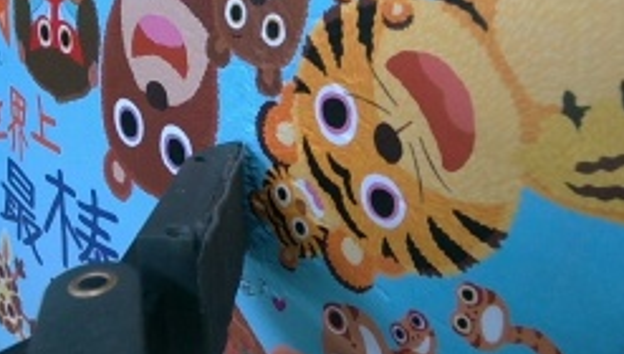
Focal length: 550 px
Q1. Which has the lower depth value, point <125, 31> or point <458, 279>? Return JSON.
A1. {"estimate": "point <458, 279>"}

Q2. How far is point <233, 56> from where the picture was taken, in inches? Roughly is fine. Return JSON.
A2. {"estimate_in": 4}

Q3. From this vantage point, how far off is the cover located at <390, 102>, in inches? Roughly is fine. Return JSON.
A3. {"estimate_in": 3}

